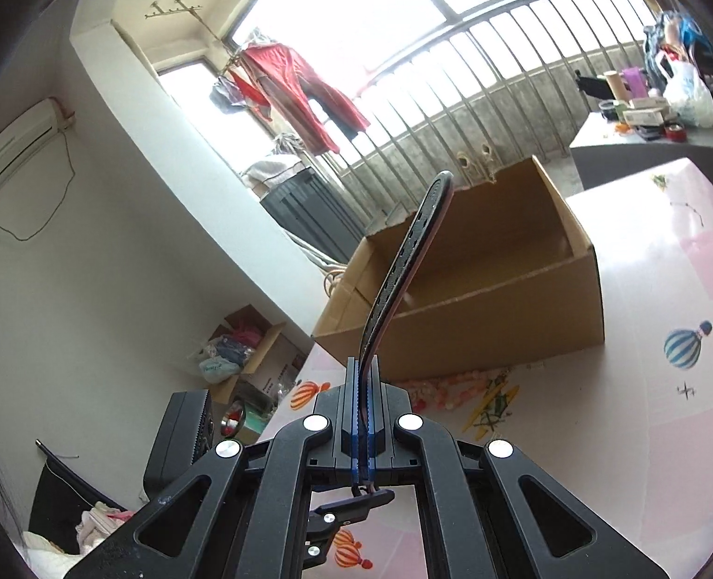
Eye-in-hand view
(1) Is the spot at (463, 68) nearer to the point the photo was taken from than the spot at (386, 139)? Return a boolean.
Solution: True
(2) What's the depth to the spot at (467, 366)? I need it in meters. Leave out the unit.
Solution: 0.246
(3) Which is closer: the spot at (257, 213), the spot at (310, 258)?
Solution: spot at (257, 213)
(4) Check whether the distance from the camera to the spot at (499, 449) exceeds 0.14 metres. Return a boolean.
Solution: False
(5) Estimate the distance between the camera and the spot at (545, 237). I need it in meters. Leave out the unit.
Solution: 0.302
